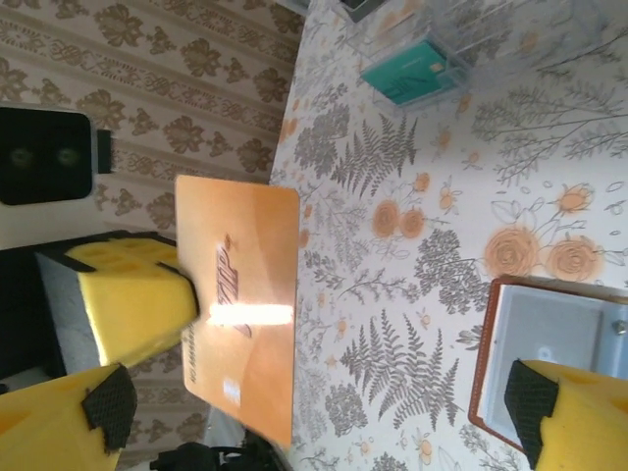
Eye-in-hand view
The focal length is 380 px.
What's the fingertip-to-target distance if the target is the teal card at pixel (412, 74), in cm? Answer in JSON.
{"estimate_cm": 32.2}

